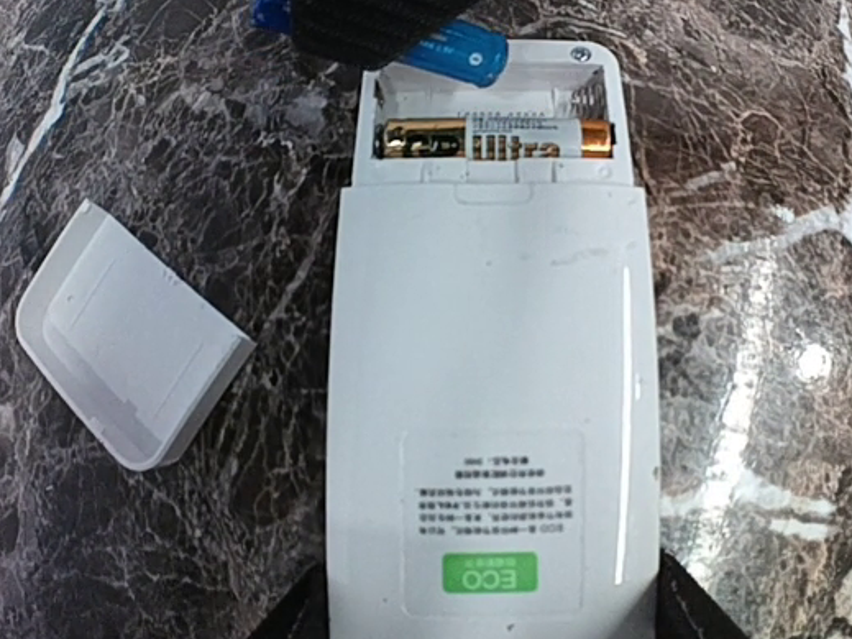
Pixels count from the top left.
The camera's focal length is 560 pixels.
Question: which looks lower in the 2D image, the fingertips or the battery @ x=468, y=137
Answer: The fingertips

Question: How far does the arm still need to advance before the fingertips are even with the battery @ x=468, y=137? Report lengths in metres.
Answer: 0.040 m

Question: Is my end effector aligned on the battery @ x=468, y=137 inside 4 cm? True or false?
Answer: False

